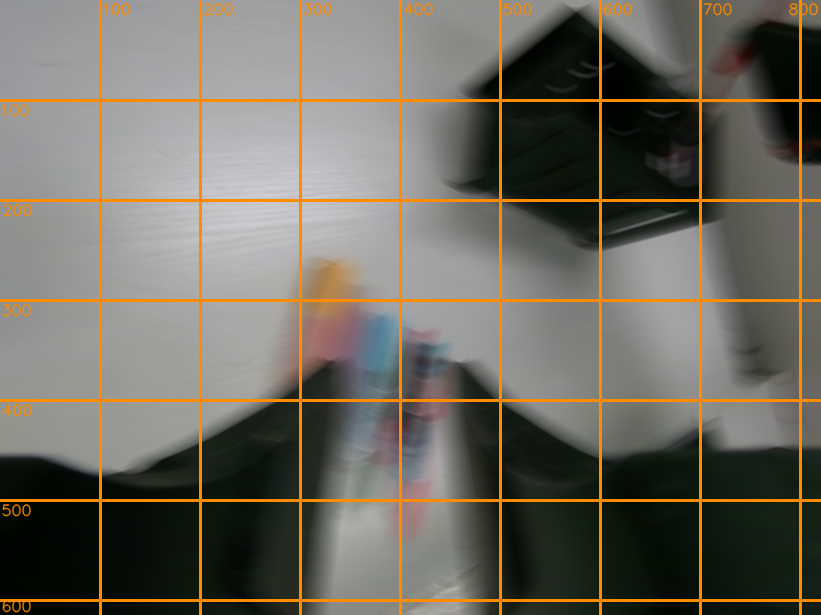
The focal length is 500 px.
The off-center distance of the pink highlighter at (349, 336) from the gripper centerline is 4.1cm to the left.
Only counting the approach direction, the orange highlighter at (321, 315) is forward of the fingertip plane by 14.5cm.
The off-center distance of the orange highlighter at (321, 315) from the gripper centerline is 6.0cm to the left.
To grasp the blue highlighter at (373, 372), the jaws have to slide left.
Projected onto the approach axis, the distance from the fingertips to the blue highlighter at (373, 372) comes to 12.3cm.
